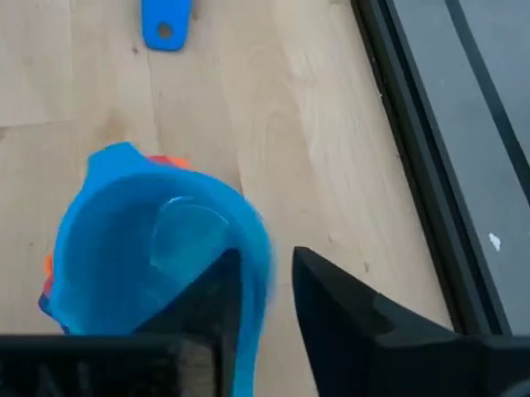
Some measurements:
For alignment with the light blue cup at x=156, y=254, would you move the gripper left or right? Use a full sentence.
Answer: To reach the light blue cup at x=156, y=254, the hand has to go left.
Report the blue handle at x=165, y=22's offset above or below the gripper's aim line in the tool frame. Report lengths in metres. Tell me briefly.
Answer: You'd move 0.082 metres up.
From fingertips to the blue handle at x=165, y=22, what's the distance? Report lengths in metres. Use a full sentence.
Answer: Right now, the blue handle at x=165, y=22 is 0.188 metres from the gripper tips.
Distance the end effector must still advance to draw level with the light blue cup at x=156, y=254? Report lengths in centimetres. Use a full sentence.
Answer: Counting only the direction the gripper points, the light blue cup at x=156, y=254 is ahead of the jaw tips by 4.4 centimetres.
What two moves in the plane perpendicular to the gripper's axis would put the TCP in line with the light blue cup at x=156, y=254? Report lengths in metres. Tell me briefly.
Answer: Move 0.043 metres left and 0.023 metres down.
